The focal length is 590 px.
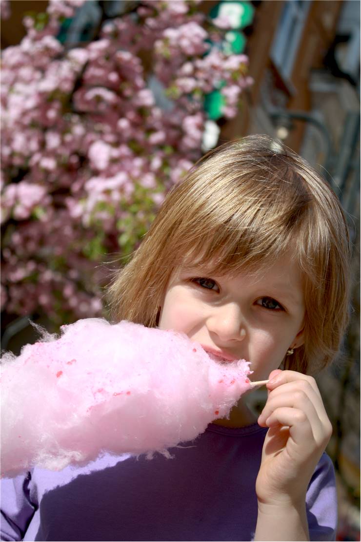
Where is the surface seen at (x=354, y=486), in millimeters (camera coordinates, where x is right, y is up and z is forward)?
(2402, -2966, 8117)

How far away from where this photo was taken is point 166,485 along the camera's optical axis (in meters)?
1.37

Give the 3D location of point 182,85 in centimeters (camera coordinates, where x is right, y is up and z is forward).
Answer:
(2, 169, 536)

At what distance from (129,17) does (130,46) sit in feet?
0.81

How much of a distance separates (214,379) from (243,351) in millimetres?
119

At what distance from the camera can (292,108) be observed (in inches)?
437

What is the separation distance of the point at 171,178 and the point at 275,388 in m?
4.12

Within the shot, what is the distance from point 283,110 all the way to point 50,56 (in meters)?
5.20

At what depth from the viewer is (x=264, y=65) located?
910cm

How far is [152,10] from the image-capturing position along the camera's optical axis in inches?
212

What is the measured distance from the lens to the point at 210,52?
613 centimetres

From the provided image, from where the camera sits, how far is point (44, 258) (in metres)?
5.86

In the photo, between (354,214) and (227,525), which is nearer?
(227,525)

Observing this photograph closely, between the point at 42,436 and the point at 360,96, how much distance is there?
7.67m

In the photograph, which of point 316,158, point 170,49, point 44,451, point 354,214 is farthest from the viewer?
point 316,158

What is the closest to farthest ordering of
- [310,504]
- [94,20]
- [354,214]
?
[310,504]
[94,20]
[354,214]

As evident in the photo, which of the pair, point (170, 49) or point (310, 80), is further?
point (310, 80)

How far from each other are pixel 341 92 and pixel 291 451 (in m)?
12.1

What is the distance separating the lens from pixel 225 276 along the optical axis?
1.38 meters

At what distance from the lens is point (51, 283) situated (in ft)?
19.3

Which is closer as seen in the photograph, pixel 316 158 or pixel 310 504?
pixel 310 504

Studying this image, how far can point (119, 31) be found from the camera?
212 inches

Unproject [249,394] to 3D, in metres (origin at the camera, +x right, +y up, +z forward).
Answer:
(0.18, -0.32, 1.51)
